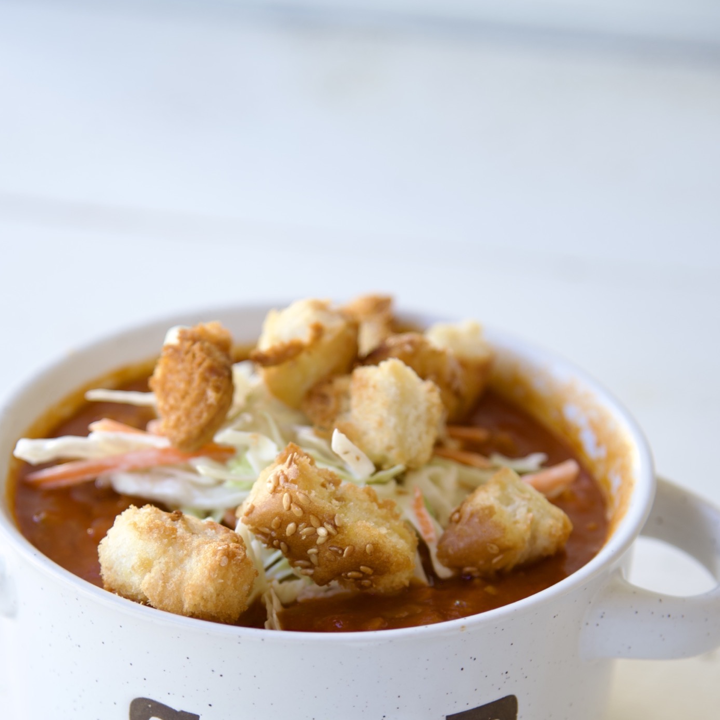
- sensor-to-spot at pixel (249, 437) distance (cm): 34.0
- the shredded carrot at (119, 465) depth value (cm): 33.9
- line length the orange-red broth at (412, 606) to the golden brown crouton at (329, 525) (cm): 2.1
